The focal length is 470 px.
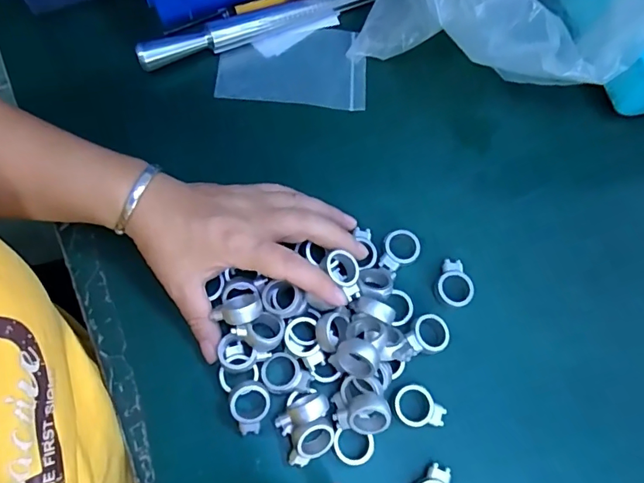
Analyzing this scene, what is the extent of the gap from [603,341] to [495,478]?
5.14 inches

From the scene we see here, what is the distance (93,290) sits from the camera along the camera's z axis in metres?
0.322

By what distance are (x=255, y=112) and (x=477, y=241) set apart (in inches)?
8.07

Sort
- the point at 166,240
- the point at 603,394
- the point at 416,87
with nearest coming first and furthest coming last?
the point at 166,240
the point at 603,394
the point at 416,87

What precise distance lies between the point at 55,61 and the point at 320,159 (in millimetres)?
268

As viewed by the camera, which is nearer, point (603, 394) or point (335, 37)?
point (603, 394)

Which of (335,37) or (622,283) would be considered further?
(335,37)

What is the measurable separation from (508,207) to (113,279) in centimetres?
30.4

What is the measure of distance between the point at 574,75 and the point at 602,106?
0.091m

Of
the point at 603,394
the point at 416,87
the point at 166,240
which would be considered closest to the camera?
the point at 166,240

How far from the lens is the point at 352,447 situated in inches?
11.93

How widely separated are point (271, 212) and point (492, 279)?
17.2 cm

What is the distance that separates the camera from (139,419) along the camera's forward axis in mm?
297

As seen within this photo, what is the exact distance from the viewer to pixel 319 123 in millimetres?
387

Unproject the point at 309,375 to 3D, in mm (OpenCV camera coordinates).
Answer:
(-9, 87, 304)

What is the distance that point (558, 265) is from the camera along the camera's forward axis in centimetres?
36.7

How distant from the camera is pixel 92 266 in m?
0.325

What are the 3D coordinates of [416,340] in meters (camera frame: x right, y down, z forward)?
(0.062, 0.066, 0.318)

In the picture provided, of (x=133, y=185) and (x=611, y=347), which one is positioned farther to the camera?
(x=611, y=347)

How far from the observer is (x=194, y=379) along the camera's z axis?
30.7 centimetres

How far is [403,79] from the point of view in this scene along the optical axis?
1.284 ft

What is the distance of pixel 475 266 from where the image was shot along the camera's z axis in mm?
356

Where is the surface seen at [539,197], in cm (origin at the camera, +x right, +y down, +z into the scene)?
(17.2, -3.5, 38.4)
